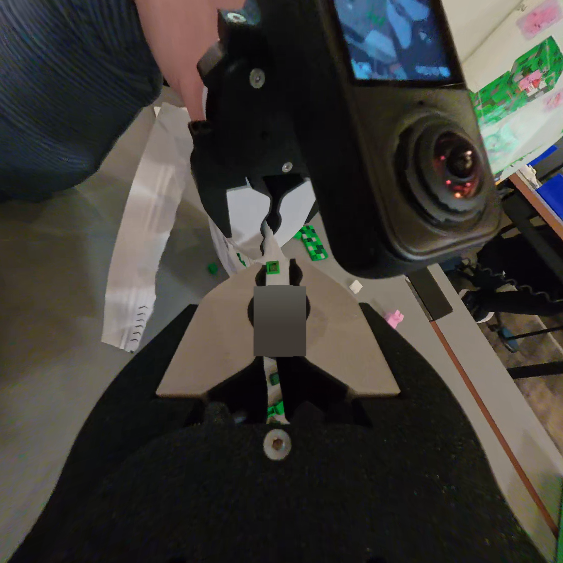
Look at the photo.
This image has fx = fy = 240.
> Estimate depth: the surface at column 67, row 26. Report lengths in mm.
The depth is 111 mm.
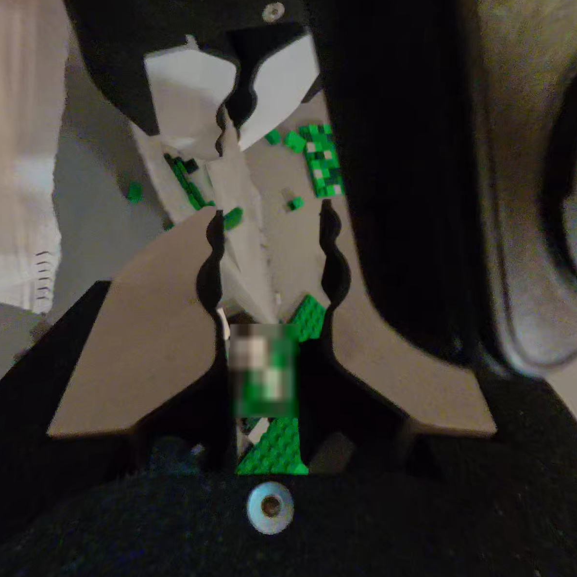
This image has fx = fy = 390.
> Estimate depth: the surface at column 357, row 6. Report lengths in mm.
The depth is 35 mm.
